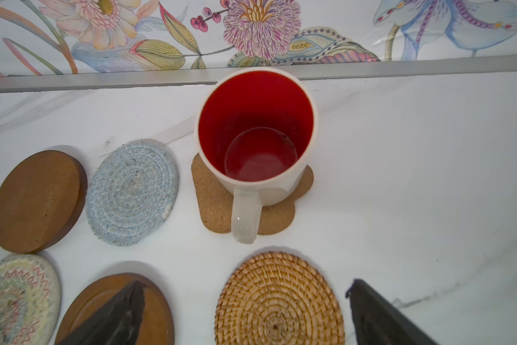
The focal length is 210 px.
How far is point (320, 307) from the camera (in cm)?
17.2
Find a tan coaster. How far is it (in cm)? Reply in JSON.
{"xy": [278, 316], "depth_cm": 17.4}
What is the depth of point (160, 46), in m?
0.278
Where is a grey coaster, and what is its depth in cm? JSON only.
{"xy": [132, 189], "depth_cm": 22.5}
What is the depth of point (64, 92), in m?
0.292
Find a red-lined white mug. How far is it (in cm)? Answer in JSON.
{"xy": [255, 128], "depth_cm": 21.7}
